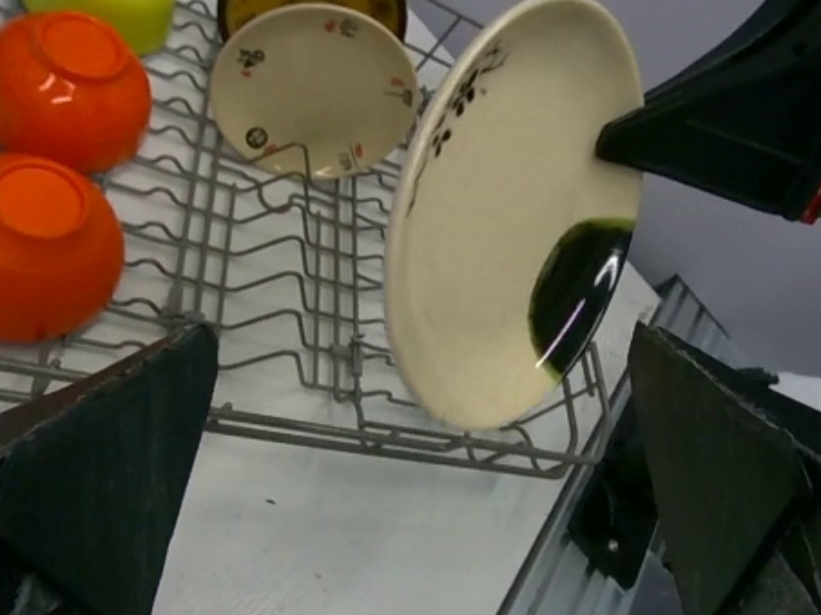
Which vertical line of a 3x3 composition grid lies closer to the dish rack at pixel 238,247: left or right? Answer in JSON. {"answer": "left"}
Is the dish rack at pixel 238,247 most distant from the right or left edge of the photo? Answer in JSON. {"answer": "right"}
